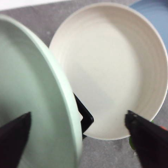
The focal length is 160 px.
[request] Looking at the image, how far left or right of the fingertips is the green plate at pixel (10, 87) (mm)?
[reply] Roughly 85 mm left for the green plate at pixel (10, 87).
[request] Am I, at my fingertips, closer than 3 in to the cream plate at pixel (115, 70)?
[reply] No
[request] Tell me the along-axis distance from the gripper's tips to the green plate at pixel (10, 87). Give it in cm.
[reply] Roughly 6.8 cm ahead of the tips.
